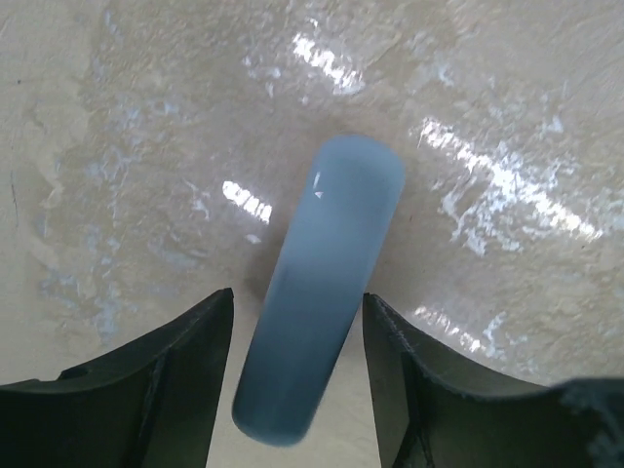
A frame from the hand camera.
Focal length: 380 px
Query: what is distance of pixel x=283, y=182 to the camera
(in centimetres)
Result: I'd say 14.9 cm.
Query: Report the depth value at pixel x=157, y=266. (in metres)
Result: About 0.168 m from the camera.
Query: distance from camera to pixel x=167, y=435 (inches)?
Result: 3.2 in, roughly.
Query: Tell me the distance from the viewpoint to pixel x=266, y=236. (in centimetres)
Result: Estimated at 15.7 cm.
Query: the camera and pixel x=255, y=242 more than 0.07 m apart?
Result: Yes
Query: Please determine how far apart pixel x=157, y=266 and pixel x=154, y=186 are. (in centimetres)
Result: approx 3.6 cm
